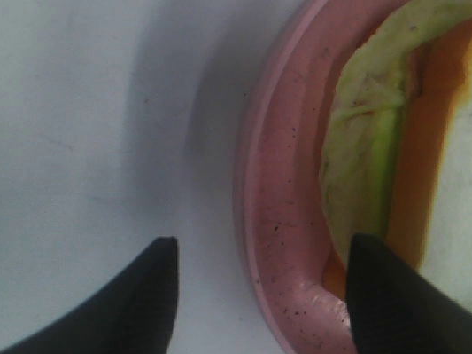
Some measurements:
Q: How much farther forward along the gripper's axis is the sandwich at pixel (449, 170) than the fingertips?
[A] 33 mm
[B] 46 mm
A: B
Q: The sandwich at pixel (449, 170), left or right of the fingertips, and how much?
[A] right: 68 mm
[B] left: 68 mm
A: A
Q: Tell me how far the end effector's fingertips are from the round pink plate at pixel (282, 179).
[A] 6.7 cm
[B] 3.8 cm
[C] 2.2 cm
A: A
